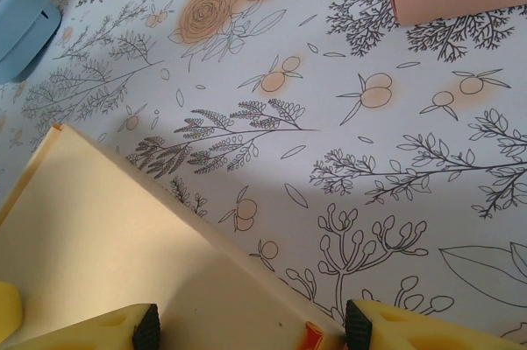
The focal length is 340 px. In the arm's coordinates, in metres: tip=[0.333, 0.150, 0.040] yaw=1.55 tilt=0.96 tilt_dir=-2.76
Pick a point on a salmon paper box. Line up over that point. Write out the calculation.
Salmon paper box: pixel (420, 0)
Going straight down, the gripper lands at: (253, 318)
Error right in the image ≈ 0.061 m
Error up in the image ≈ 0.103 m
Image right, in the arm's axes = (cos(yaw), sin(yaw)) = (cos(1.55), sin(1.55)) = (0.021, 1.000)
Image up, in the arm's axes = (-sin(yaw), cos(yaw)) = (-1.000, 0.021)
Move = error right · image right + error up · image up = 0.061 · (0.021, 1.000) + 0.103 · (-1.000, 0.021) = (-0.102, 0.063) m
Goal = tip + move = (0.333, 0.150) + (-0.102, 0.063) = (0.231, 0.213) m
Length of the move = √((-0.102)² + 0.063²) = 0.120 m
Lined up to begin with (within 0.02 m)? 0.120 ≥ 0.02, so no
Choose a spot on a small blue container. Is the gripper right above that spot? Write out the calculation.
Small blue container: pixel (13, 18)
Going straight down, the gripper lands at: (253, 318)
Error right in the image ≈ -0.202 m
Error up in the image ≈ 0.226 m
Image right, in the arm's axes = (cos(yaw), sin(yaw)) = (cos(1.55), sin(1.55)) = (0.021, 1.000)
Image up, in the arm's axes = (-sin(yaw), cos(yaw)) = (-1.000, 0.021)
Move = error right · image right + error up · image up = -0.202 · (0.021, 1.000) + 0.226 · (-1.000, 0.021) = (-0.230, -0.197) m
Goal = tip + move = (0.333, 0.150) + (-0.230, -0.197) = (0.103, -0.047) m
Length of the move = √((-0.230)² + (-0.197)²) = 0.303 m
Lined up (within 0.02 m)? 0.303 ≥ 0.02, so no
